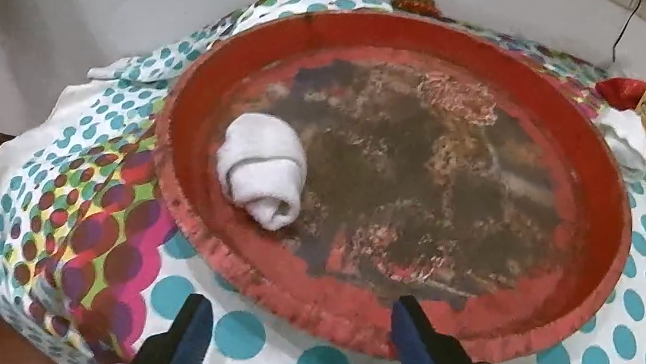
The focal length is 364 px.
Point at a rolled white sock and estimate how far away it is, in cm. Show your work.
Position in the image: (263, 168)
Edge pixels: (216, 163), (304, 178)
Size in the image = sqrt((304 - 216)**2 + (178 - 163)**2) = 89 px
Actual size ~ 4.9 cm
Distance = focal length * actual size / size in the image = 364 * 4.9 / 89 = 20.0 cm
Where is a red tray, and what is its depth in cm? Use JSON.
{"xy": [597, 173], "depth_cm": 20.4}
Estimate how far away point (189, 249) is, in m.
0.19
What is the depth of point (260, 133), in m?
0.20
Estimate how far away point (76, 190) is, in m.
0.34
